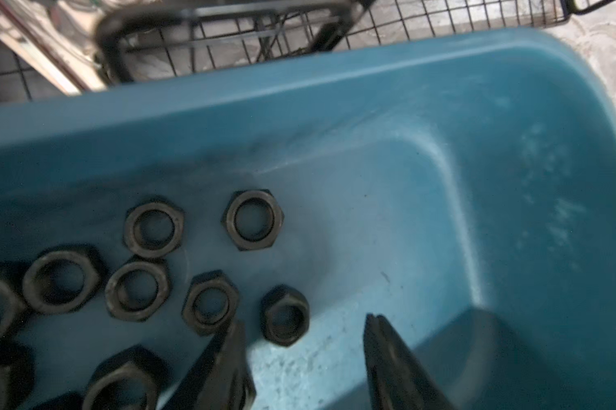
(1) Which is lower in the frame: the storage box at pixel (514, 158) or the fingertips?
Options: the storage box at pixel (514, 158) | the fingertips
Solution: the fingertips
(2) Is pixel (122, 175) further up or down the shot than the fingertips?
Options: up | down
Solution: up
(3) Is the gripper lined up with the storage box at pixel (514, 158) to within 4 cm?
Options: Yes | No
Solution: No
